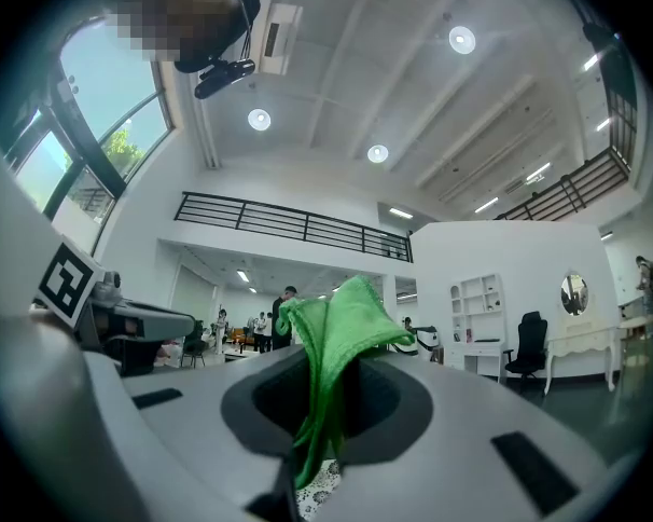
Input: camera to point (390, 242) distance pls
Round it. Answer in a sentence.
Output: The estimated depth of point (390, 242) from the camera is 4.3 m.
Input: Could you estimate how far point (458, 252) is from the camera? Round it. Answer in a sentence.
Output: The image puts point (458, 252) at a depth of 2.7 m.
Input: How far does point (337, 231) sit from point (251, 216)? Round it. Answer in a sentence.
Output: Point (337, 231) lies at a distance from point (251, 216) of about 2.0 m.
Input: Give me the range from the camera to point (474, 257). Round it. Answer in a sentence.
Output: Point (474, 257) is at a depth of 2.4 m.
